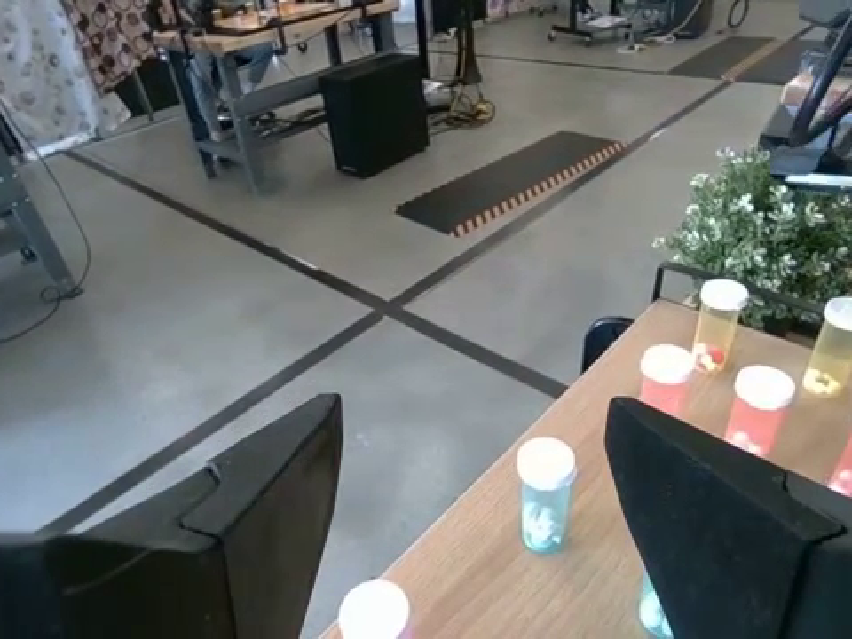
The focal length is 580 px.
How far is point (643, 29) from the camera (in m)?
5.237
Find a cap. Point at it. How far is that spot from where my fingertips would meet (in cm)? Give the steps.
Where the fingertips would meet: pixel (486, 425), depth ≈ 11.0 cm
Cap: pixel (762, 384), depth ≈ 31.4 cm
Ahead = object depth − fingertip depth = 31.4 − 11.0 = 20.4 cm
Right of the fingertips ≈ 17.1 cm
Down from the fingertips ≈ 1.4 cm
Distance = √(ahead² + right² + down²) = √(20.4² + 17.1² + 1.4²) = 26.7 cm
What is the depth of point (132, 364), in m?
2.088
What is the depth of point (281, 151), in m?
3.793
